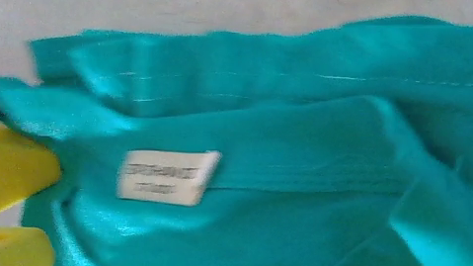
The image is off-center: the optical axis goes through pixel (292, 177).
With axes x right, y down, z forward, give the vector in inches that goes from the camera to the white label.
(-1.6, 0.0, 4.6)
